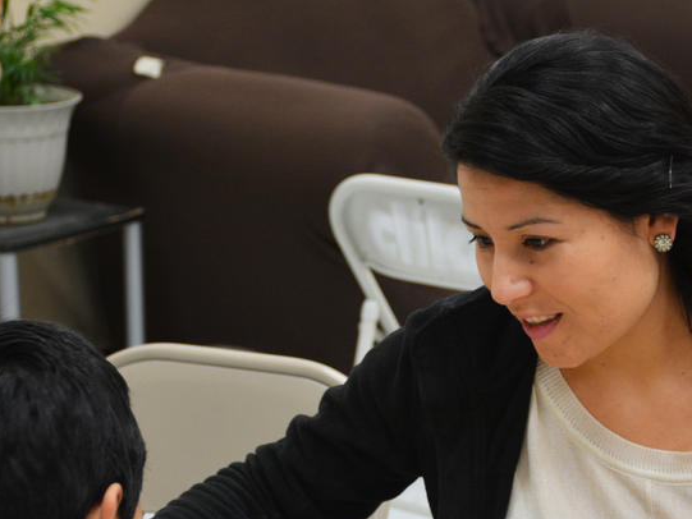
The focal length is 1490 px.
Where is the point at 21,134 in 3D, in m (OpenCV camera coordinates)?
(-0.66, -0.25, 3.00)

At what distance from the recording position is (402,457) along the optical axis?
58.5 inches

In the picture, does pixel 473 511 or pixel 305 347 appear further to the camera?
pixel 305 347

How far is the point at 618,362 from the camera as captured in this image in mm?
1405

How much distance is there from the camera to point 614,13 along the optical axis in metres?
4.32

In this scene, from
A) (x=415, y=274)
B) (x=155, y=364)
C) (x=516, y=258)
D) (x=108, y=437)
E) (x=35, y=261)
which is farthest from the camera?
(x=35, y=261)

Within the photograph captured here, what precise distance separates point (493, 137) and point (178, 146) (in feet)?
6.62

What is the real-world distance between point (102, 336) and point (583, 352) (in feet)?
8.06

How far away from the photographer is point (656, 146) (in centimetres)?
126

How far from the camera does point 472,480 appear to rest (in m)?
1.42

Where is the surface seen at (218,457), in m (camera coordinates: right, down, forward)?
(-0.15, 0.23, 1.75)

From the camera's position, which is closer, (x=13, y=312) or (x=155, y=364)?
(x=155, y=364)

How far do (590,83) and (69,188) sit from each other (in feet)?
7.84

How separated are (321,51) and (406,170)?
0.89 m

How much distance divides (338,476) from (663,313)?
13.9 inches

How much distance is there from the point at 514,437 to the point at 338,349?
1.72 metres

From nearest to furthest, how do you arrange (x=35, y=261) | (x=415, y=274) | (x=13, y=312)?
(x=415, y=274) → (x=13, y=312) → (x=35, y=261)

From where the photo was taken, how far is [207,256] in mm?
3241

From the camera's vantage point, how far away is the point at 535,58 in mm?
1275

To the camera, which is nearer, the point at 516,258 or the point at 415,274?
the point at 516,258

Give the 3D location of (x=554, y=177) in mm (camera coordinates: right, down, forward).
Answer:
(172, -68, 1241)

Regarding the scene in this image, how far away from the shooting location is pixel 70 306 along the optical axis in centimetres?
358

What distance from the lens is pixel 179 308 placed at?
3347 mm
